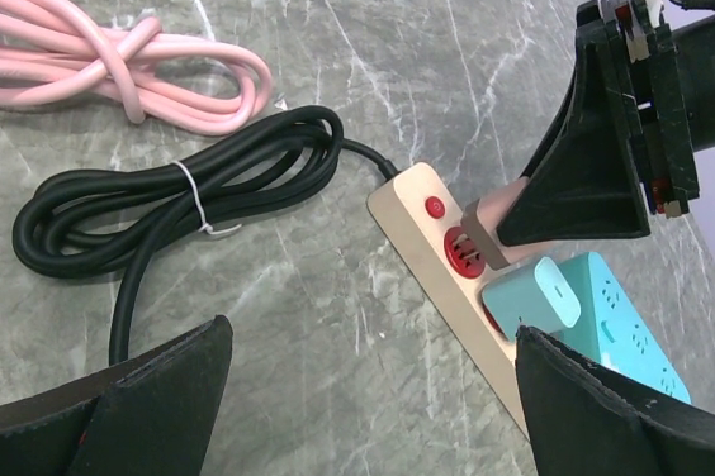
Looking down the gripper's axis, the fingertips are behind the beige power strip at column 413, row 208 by 5.9in.
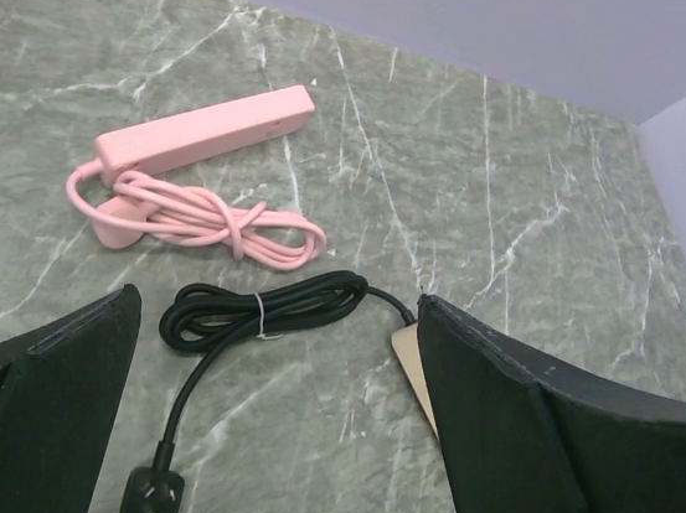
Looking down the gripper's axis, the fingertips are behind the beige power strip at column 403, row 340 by 4.7in.
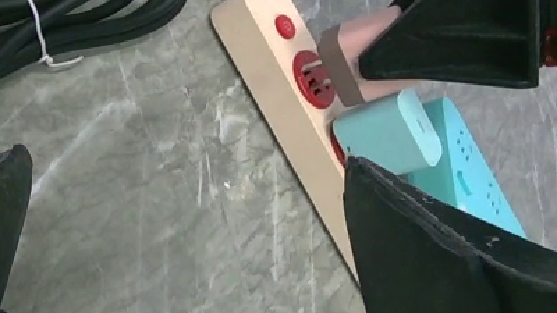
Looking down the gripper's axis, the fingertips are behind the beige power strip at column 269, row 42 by 5.6in.
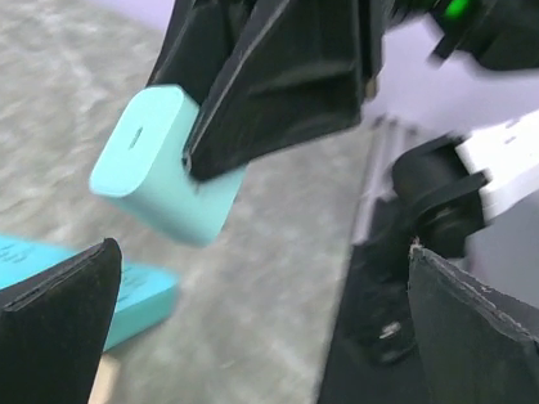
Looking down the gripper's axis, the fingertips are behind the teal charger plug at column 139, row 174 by 0.9in.
